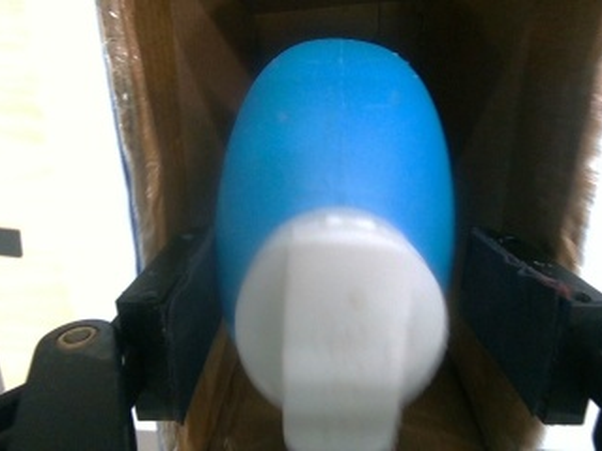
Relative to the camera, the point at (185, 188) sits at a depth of 9.9 centimetres.
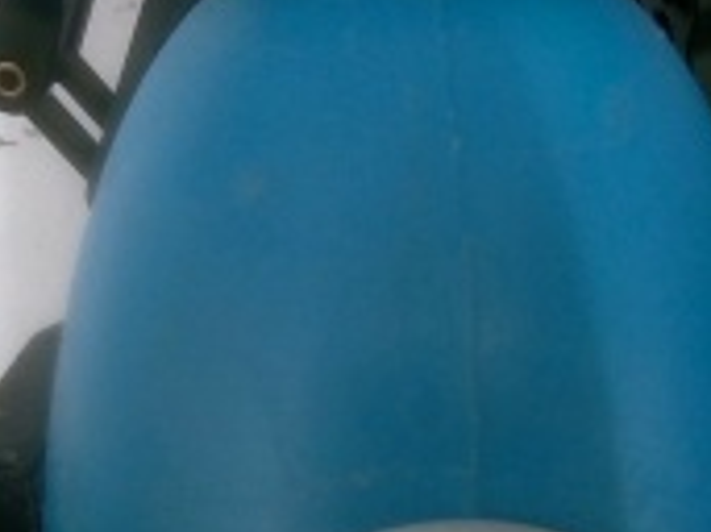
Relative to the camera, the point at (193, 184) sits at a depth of 7.5 centimetres.
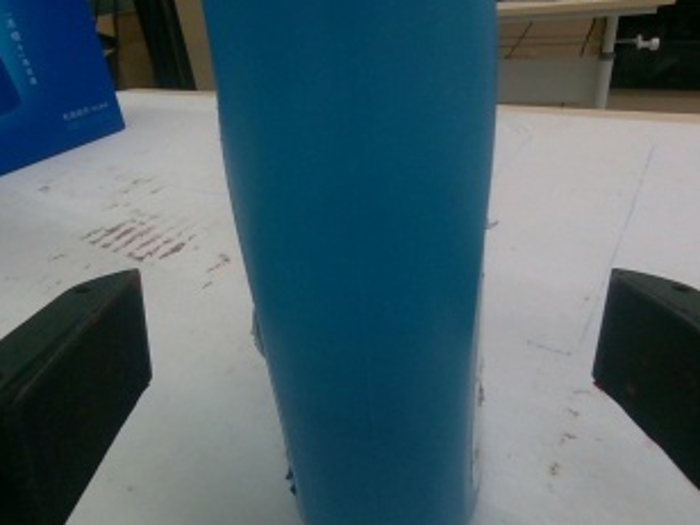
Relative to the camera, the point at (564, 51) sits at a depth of 161.4 centimetres.
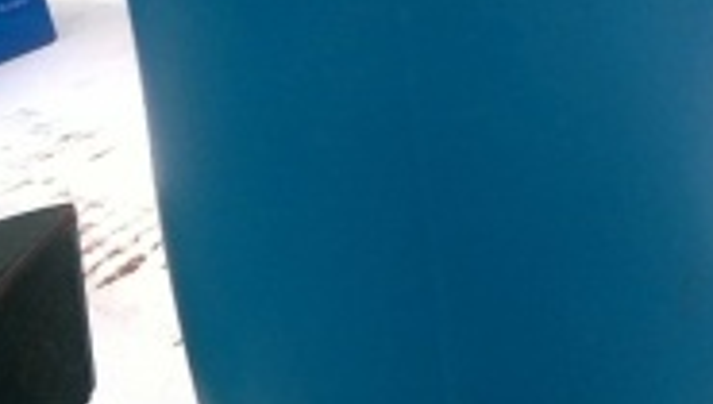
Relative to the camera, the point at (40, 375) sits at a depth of 8.5 centimetres.
